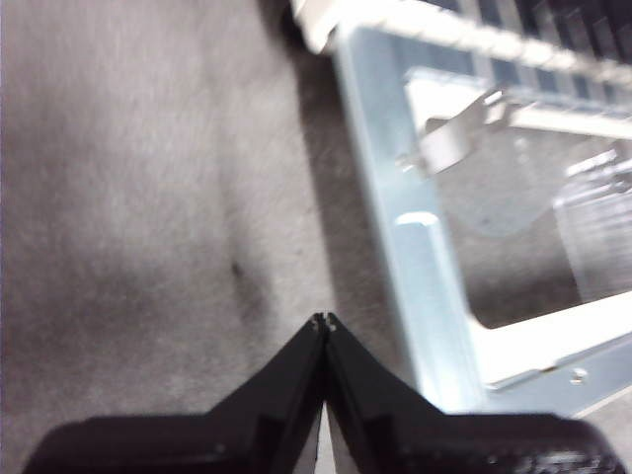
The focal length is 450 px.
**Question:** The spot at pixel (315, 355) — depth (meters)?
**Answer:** ~0.103 m

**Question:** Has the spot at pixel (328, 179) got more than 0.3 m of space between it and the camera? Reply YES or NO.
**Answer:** NO

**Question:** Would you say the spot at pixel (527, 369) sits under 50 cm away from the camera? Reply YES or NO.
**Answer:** YES

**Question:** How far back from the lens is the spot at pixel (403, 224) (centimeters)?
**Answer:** ~16.7 cm

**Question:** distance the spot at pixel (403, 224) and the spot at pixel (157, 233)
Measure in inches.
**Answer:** ~3.6 in

